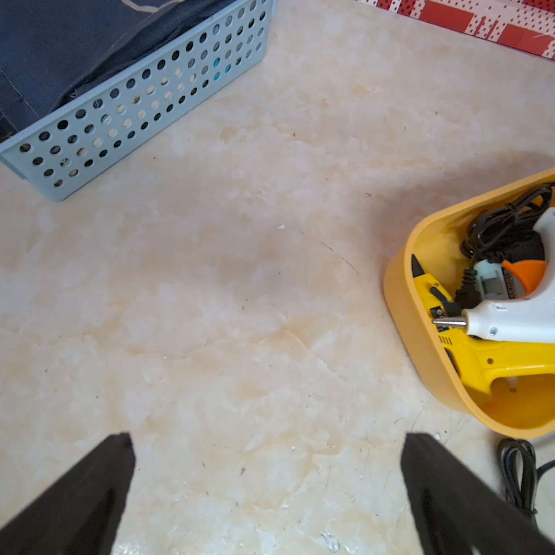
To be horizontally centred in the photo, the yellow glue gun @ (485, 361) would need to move left.
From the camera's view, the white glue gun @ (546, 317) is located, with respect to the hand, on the right.
